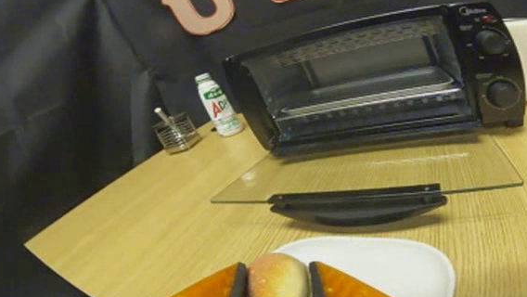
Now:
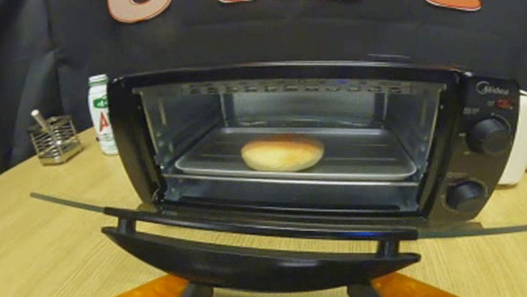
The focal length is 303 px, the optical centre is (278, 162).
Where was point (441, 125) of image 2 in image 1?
[454, 44]
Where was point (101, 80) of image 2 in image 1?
[205, 77]
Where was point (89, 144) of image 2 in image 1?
[206, 134]
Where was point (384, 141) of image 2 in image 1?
[435, 74]
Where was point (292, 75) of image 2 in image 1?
[342, 30]
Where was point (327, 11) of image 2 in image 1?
out of view
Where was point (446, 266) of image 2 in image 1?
[499, 150]
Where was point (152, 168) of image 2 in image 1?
[267, 118]
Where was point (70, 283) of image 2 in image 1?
[208, 213]
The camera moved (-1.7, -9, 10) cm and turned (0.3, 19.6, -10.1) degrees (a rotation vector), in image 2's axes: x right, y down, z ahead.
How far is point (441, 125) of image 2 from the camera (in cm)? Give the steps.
In image 1: (454, 44)
Lens distortion: too large to triangulate
Depth ~ 21.9 cm
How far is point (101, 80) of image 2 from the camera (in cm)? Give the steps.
In image 1: (205, 77)
Lens distortion: too large to triangulate
Depth ~ 49.9 cm
